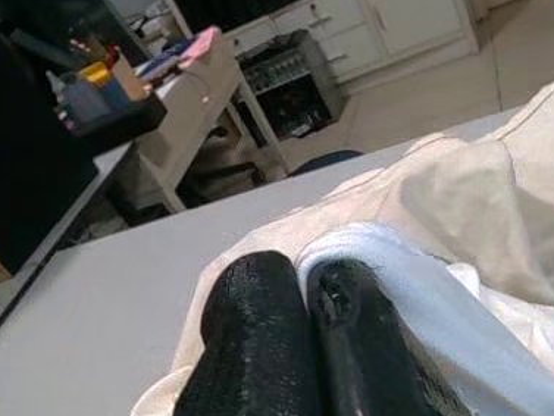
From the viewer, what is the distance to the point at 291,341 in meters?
0.070

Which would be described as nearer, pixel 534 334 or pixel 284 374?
pixel 284 374

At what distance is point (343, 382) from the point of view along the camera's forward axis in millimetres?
64

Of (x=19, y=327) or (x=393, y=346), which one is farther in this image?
(x=19, y=327)

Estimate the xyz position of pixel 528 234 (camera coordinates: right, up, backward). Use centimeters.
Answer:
(13.0, -1.4, -31.5)

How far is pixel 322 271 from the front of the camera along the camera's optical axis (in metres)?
0.086

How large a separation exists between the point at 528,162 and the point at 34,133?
707 mm

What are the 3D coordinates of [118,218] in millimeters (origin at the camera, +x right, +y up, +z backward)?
(-294, -20, -1084)

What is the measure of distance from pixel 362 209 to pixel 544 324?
133 millimetres

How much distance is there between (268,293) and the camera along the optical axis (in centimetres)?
7.8

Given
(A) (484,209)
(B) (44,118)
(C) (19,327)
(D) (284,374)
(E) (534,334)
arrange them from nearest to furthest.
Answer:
(D) (284,374)
(E) (534,334)
(A) (484,209)
(C) (19,327)
(B) (44,118)

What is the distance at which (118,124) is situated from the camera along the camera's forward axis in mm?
1049

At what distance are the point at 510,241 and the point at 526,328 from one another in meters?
0.074

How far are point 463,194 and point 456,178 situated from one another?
0.41 inches

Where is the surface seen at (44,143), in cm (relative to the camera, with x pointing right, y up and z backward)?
(-35.8, 9.9, -90.0)

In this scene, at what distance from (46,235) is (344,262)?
0.852 metres

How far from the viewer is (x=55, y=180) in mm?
902

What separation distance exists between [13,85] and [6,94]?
2.3 cm

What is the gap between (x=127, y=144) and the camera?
1.063m

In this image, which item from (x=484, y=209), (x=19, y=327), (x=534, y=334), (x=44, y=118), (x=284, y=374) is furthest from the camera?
(x=44, y=118)

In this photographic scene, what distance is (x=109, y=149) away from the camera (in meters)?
1.076

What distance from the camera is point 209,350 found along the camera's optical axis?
0.240ft
